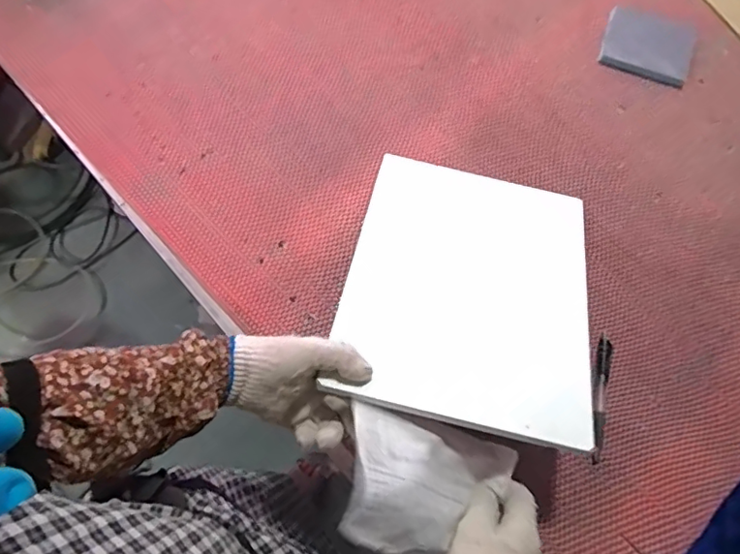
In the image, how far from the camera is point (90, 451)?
0.402m

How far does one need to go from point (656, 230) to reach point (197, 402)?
0.566m

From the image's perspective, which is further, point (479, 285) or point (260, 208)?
point (260, 208)

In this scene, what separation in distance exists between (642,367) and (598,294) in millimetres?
94

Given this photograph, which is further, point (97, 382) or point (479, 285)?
point (479, 285)

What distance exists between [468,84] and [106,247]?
1.017 meters

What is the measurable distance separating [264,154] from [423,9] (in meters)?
0.314

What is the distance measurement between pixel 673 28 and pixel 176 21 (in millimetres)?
687

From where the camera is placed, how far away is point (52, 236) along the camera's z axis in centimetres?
136.8

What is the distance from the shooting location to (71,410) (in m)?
0.392

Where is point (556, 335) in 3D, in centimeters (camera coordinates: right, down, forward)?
(19.5, 6.1, 57.8)

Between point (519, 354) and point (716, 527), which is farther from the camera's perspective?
point (716, 527)

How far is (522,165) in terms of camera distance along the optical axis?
0.713 m

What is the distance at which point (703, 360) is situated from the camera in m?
0.622

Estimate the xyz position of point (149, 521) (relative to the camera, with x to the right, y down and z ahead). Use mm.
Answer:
(-134, 149, 337)

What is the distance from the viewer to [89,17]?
2.497 feet

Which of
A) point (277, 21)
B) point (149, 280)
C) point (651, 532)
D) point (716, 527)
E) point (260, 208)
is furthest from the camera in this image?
point (149, 280)

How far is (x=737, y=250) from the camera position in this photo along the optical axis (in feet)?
2.184

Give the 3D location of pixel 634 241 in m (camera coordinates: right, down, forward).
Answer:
(0.324, -0.043, 0.675)

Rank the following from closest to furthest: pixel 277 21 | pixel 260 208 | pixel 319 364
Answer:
pixel 319 364 → pixel 260 208 → pixel 277 21

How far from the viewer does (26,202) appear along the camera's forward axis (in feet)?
4.483

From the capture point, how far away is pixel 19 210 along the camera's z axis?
1.358 m

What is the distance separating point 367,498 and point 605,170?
51.3 centimetres
